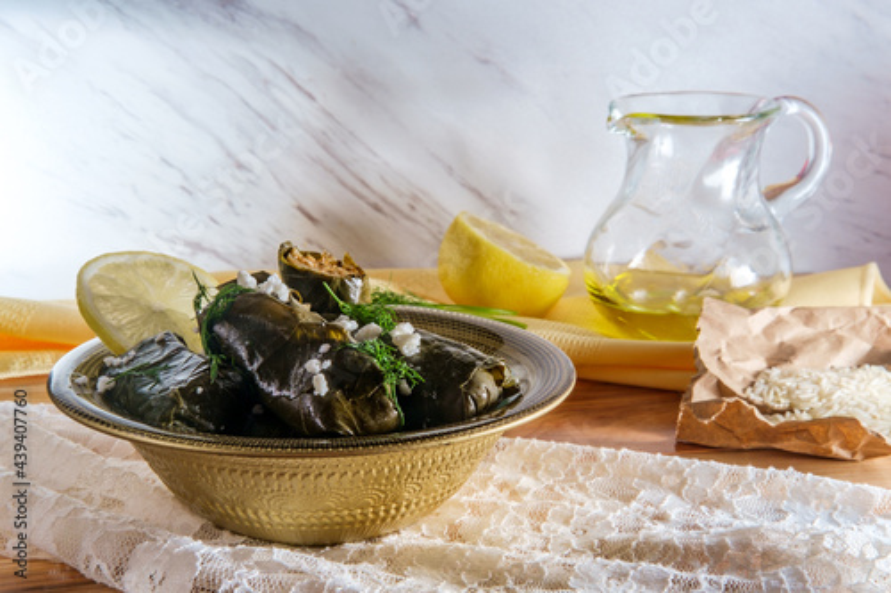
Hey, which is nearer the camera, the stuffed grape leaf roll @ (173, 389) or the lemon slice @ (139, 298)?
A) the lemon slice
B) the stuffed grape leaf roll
B
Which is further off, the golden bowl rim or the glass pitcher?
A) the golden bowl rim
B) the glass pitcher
B
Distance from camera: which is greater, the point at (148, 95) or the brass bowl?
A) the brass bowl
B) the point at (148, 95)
B
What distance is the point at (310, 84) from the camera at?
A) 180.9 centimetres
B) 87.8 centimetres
B
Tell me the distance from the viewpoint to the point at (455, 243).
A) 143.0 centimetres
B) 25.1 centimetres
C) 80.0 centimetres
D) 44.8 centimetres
C
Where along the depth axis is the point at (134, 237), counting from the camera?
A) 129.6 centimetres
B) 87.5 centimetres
B
